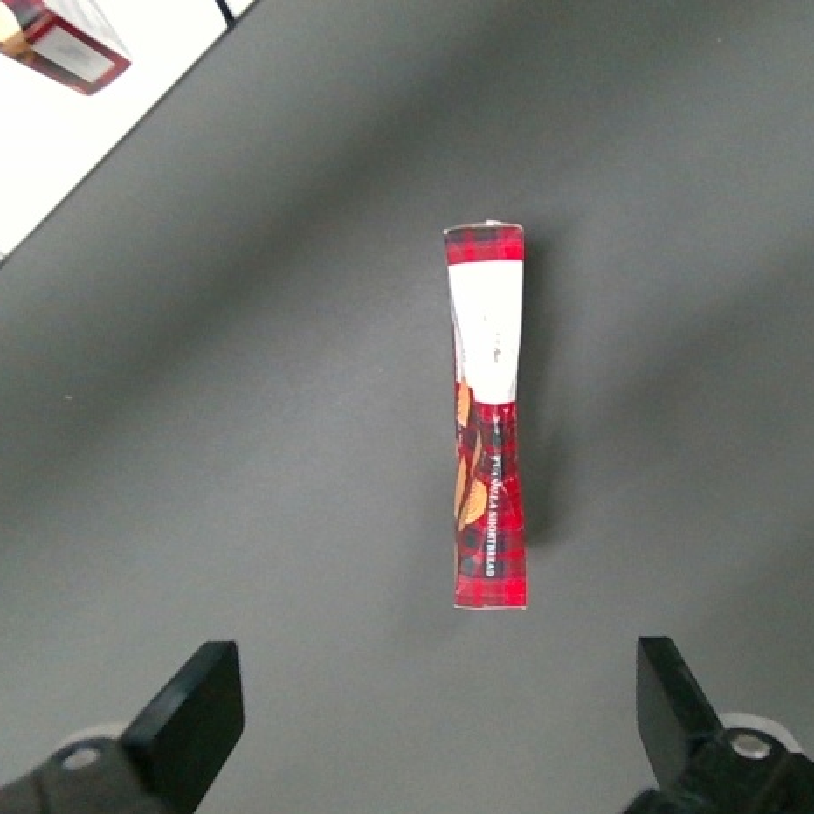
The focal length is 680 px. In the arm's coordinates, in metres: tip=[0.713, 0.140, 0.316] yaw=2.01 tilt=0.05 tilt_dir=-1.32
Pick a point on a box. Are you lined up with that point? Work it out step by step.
Box: at (489, 420)
Going straight down, the gripper lands at: (476, 465)
Gap right in the picture ≈ 0.007 m
Gap up in the picture ≈ 0.025 m
Picture right, in the arm's axes = (cos(yaw), sin(yaw)) = (cos(2.01), sin(2.01)) = (-0.425, 0.905)
Picture up, in the arm's axes = (-sin(yaw), cos(yaw)) = (-0.905, -0.425)
Move = gap right · picture right + gap up · picture up = 0.007 · (-0.425, 0.905) + 0.025 · (-0.905, -0.425) = (-0.026, -0.004) m
Goal = tip + move = (0.713, 0.140) + (-0.026, -0.004) = (0.687, 0.136) m
Length of the move = √((-0.026)² + (-0.004)²) = 0.026 m
Lined up (within 0.02 m)? 0.026 ≥ 0.02, so no
